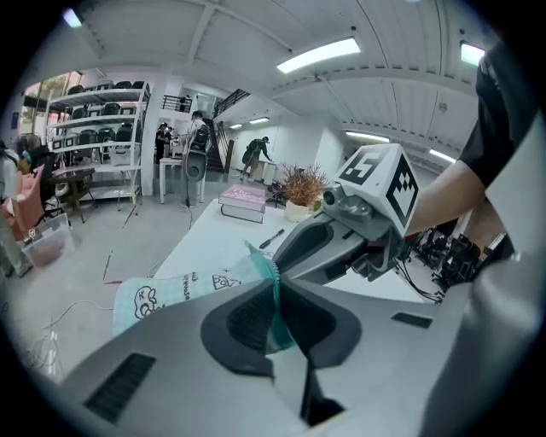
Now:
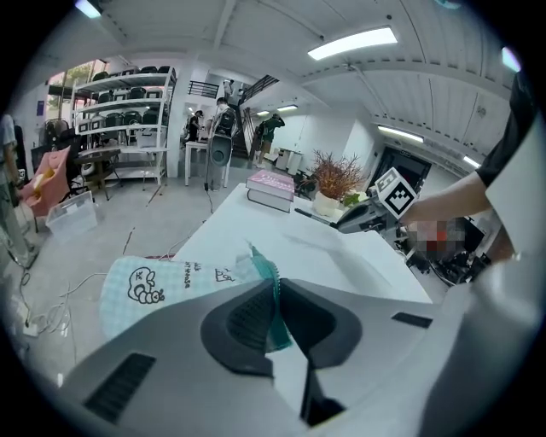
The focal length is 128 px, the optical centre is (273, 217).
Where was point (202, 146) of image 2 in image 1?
[176, 162]
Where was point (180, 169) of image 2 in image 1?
[155, 187]
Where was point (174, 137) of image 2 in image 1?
[148, 154]
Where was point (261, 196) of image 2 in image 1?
[234, 210]
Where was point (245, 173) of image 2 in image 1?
[220, 187]
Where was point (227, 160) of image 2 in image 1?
[202, 174]
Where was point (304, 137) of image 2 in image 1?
[277, 148]
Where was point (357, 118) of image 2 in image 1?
[326, 125]
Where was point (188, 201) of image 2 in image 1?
[164, 219]
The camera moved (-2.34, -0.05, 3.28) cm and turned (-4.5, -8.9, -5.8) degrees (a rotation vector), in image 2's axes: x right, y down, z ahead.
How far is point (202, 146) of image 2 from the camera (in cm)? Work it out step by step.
Same point in image 1: (176, 162)
Lens distortion: too large to triangulate
Depth ~ 179.5 cm
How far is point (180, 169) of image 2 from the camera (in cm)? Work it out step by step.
Same point in image 1: (155, 187)
Lens distortion: too large to triangulate
Depth ~ 232.4 cm
